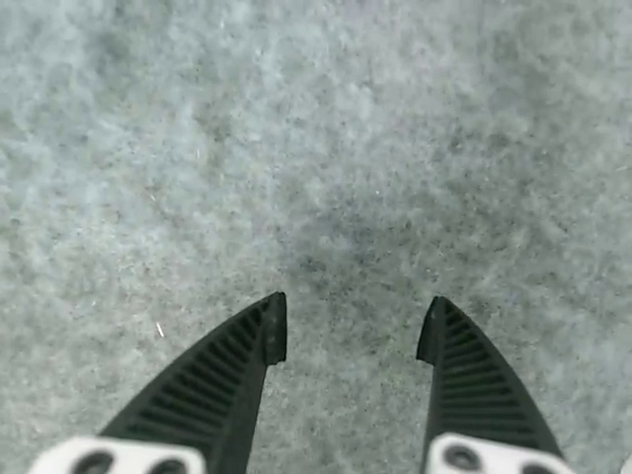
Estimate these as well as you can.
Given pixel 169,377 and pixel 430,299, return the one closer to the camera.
pixel 169,377
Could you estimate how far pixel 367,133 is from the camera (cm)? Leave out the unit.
13.9
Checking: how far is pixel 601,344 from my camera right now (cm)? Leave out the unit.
15.3
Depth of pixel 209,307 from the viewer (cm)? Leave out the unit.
14.0
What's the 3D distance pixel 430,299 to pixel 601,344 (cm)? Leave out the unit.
6.3
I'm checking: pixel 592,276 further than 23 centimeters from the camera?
no
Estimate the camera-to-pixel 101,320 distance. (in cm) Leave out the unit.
13.8
